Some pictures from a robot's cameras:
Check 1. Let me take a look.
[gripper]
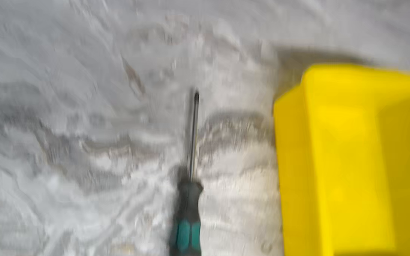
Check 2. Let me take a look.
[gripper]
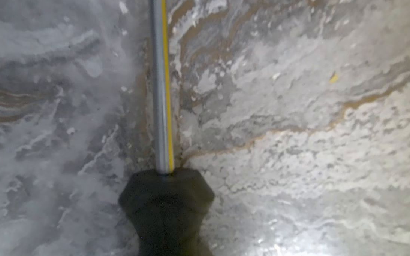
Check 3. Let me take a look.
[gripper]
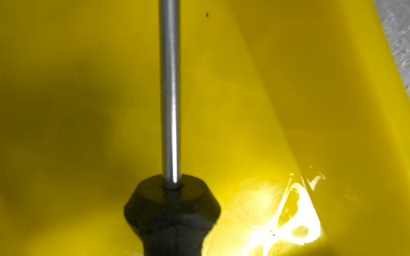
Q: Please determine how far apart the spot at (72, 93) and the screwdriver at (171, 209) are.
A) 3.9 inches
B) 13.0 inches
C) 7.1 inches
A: A)
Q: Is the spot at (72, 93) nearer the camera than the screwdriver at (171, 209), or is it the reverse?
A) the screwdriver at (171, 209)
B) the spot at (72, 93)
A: A)
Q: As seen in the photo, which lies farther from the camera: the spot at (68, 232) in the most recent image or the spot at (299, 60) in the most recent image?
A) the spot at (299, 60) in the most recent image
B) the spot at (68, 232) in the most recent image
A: B)
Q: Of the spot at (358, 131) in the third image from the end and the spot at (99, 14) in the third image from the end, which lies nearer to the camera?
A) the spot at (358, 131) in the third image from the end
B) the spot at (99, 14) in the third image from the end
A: B)
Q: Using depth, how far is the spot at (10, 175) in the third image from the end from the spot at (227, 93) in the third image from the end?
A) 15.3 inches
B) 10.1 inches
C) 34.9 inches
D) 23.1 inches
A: B)
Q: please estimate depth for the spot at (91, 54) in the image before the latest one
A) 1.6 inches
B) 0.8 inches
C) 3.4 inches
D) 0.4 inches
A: C)
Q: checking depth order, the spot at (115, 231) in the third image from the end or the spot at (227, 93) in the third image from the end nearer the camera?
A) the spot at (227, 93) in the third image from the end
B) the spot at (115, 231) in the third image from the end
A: B)
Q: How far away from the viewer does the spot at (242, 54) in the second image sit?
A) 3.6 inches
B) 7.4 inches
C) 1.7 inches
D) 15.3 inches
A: A)
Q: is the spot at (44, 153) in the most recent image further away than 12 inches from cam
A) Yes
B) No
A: B)
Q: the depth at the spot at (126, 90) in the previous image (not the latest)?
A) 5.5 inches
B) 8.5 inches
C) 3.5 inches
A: C)
